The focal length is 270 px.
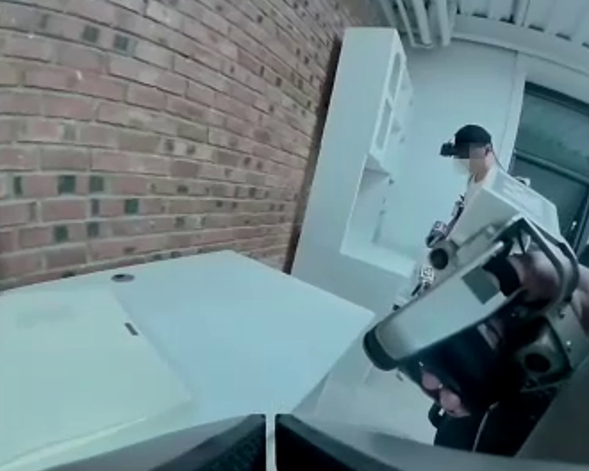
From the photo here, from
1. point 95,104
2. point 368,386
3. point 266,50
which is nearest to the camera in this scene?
point 95,104

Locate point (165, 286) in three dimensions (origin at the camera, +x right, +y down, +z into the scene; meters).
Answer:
(-0.329, 0.123, 0.631)

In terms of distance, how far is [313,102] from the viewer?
4.461 feet

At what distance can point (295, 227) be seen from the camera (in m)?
1.577

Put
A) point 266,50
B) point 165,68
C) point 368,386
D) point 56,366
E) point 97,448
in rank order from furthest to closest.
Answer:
point 368,386 → point 266,50 → point 165,68 → point 56,366 → point 97,448

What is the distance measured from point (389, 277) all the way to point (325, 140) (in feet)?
2.491

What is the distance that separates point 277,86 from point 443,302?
3.839 feet

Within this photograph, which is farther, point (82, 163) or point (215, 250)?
point (215, 250)

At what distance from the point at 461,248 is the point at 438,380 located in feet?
0.328

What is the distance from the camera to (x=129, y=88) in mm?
586

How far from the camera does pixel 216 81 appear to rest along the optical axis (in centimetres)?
82.2

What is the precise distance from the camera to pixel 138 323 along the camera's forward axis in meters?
0.452

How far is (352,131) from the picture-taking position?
52.46 inches

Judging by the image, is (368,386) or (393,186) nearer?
(368,386)

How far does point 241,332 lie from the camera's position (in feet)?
1.690

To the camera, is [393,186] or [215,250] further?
[393,186]

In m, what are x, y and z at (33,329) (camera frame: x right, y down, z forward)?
(-0.364, 0.117, 0.261)

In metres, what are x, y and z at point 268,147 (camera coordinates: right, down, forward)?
(-0.106, -0.381, 1.155)

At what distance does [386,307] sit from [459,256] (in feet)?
3.849

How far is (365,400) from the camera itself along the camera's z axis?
4.466ft

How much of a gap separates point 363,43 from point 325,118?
445mm

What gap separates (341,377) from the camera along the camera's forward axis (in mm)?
1403

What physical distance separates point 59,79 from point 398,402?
2.021m
